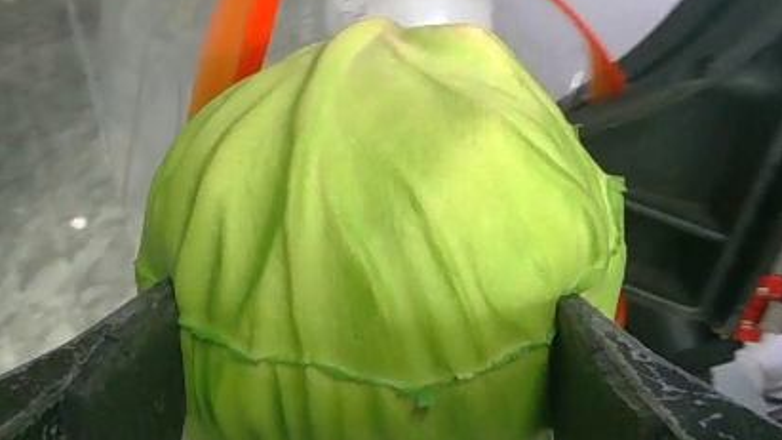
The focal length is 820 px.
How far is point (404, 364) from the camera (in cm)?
12.2
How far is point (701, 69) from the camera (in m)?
0.198
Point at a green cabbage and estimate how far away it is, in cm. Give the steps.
Location: (383, 214)
Edges: (163, 165), (548, 343)
Span in pixels = √((548 − 163)² + (343 − 165)²) = 424 px
Physical span ≈ 6.9 cm
Distance from the camera = focal length × physical span ÷ span in pixels = 820 × 6.9 ÷ 424 = 13.3 cm
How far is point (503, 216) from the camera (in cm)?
12.8
